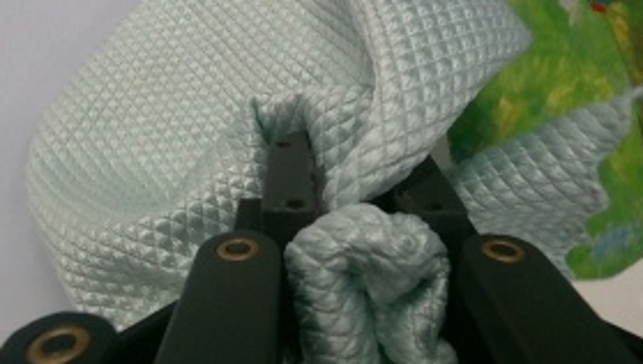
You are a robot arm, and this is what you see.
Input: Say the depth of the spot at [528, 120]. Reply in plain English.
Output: The spot at [528, 120] sits 13.1 cm from the camera.
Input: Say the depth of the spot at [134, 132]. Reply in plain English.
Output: The spot at [134, 132] sits 11.9 cm from the camera.
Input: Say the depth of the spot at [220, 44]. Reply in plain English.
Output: The spot at [220, 44] sits 13.0 cm from the camera.
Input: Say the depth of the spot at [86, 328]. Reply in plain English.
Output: The spot at [86, 328] sits 6.1 cm from the camera.
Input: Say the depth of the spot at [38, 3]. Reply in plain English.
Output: The spot at [38, 3] sits 16.0 cm from the camera.
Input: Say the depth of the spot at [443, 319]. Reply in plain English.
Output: The spot at [443, 319] sits 7.6 cm from the camera.
